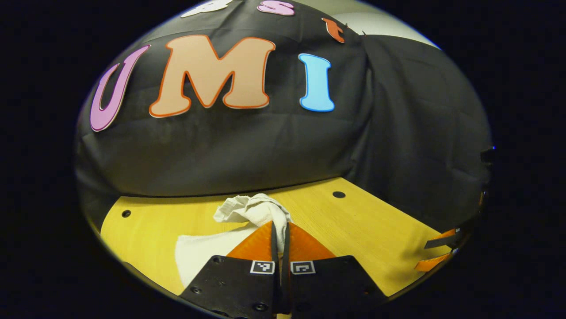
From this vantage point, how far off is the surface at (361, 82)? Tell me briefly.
Around 532 mm.
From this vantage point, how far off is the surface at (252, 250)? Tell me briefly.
Around 83 mm.
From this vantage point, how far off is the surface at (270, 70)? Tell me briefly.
Around 332 mm.
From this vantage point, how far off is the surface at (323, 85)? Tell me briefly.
Around 439 mm.
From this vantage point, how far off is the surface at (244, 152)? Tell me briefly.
Around 382 mm.
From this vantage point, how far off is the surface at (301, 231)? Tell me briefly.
Around 114 mm.
